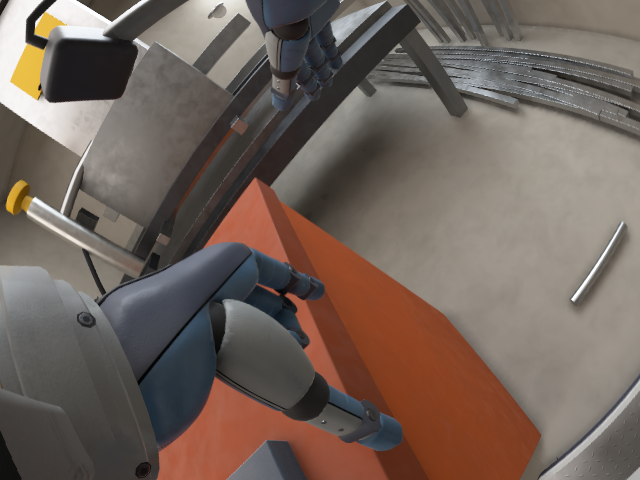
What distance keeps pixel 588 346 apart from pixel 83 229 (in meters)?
2.105

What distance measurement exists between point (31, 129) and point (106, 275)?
2119 millimetres

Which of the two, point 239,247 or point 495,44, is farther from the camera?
point 495,44

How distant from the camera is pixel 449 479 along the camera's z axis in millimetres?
175

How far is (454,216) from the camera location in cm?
123.9

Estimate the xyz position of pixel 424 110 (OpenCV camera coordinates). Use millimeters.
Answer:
(711, -881, 1752)

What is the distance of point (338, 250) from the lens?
0.611 metres

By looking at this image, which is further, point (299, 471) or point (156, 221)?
point (156, 221)

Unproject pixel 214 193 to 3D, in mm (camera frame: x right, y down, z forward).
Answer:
(-543, -240, 1414)

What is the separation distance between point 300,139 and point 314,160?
1.322m

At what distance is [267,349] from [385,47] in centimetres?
146.1

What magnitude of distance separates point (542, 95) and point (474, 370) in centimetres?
132.2

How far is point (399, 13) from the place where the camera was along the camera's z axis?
3.478 ft

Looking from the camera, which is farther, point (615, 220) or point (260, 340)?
point (615, 220)

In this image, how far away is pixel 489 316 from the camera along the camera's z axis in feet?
3.013

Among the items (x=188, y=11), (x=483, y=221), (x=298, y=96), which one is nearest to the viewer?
(x=483, y=221)

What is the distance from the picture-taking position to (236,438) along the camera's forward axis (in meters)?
0.237

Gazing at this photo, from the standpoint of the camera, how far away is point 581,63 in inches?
33.60

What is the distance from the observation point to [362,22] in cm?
117.2

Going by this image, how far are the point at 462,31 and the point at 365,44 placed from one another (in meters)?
1.468

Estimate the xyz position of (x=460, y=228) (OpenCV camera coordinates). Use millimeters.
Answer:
(625, -51, 1187)

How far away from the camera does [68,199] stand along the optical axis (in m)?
1.052

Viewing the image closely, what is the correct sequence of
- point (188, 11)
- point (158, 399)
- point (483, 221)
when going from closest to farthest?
point (158, 399)
point (483, 221)
point (188, 11)
